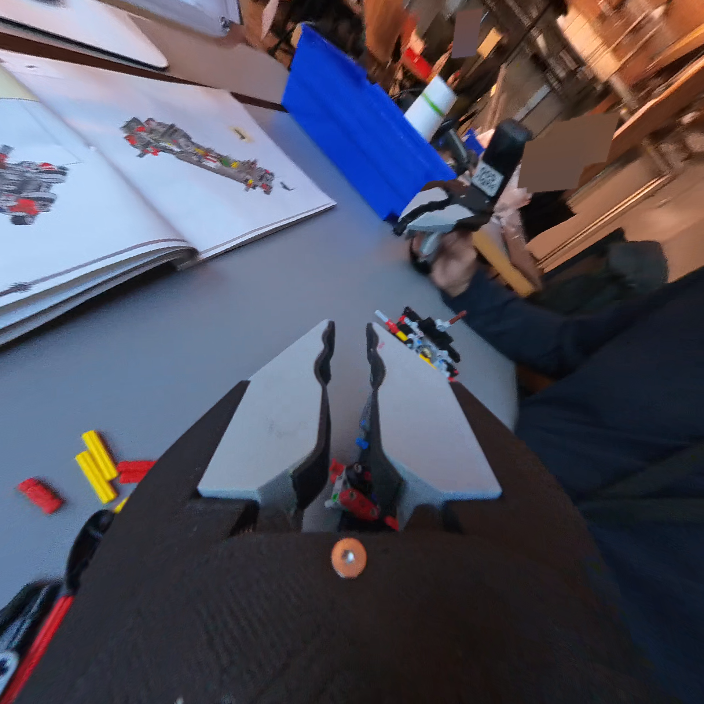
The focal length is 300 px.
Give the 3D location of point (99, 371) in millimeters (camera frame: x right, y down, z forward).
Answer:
(-124, 10, 145)

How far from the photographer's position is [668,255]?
415.2 cm

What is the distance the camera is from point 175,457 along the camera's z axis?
0.07 metres

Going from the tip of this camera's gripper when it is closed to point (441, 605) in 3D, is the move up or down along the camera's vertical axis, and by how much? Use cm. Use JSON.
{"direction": "down", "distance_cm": 5.3}

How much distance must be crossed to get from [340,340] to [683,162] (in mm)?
7436

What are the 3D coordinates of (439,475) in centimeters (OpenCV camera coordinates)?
(2.0, 2.8, 6.7)

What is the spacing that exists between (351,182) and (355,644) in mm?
562

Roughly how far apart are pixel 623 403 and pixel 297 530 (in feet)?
1.10

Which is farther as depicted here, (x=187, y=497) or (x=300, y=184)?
(x=300, y=184)

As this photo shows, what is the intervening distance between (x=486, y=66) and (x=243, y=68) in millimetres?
3926

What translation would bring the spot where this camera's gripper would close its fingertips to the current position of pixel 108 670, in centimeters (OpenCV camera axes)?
(-3.2, 5.7, -11.3)

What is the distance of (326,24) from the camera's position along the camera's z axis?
2.54 metres

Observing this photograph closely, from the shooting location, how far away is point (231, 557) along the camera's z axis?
1.96 inches

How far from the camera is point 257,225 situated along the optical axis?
0.902ft

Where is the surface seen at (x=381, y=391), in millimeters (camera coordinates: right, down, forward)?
(9, 12, 93)

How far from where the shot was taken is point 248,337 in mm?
209

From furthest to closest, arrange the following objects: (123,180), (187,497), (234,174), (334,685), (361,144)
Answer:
(361,144), (234,174), (123,180), (187,497), (334,685)

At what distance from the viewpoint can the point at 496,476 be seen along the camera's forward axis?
0.219ft

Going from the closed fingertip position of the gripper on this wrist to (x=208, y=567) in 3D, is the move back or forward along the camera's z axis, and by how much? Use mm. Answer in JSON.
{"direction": "back", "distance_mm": 104}

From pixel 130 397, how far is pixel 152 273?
0.09 meters

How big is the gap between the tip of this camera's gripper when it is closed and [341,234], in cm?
26.7

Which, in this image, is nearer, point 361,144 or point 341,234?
point 341,234

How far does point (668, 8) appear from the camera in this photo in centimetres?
409.7

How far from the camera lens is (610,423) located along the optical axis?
11.77 inches

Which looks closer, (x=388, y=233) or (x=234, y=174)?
(x=234, y=174)

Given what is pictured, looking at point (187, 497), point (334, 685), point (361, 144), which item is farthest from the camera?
point (361, 144)

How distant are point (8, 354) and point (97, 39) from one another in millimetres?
345
